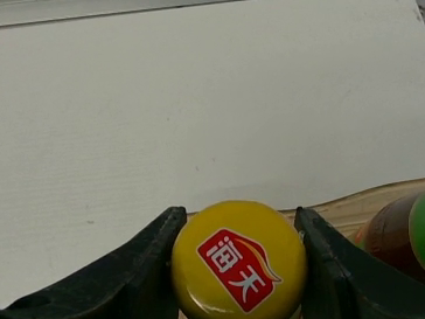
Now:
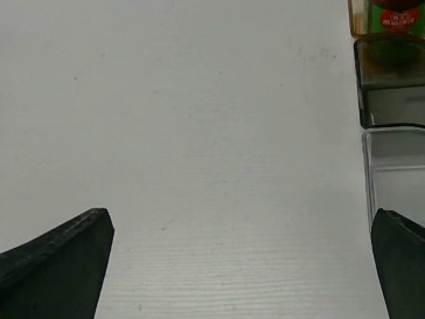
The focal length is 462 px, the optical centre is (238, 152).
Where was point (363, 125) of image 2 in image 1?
out of view
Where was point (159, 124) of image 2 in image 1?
out of view
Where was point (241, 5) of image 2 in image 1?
[7, 237]
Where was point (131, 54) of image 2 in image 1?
out of view
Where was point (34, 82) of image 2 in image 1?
out of view
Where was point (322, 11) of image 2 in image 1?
hidden
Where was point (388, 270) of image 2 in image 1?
on the gripper
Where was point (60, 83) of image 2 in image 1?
out of view
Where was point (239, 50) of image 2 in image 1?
out of view
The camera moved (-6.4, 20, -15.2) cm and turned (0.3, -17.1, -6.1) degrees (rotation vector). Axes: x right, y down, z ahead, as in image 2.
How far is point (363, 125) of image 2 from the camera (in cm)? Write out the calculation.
In image 1: out of view, so can't triangulate
Depth by eye ≈ 33.4 cm
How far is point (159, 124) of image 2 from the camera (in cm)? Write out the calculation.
In image 1: out of view, so can't triangulate
Depth by eye ≈ 44.6 cm
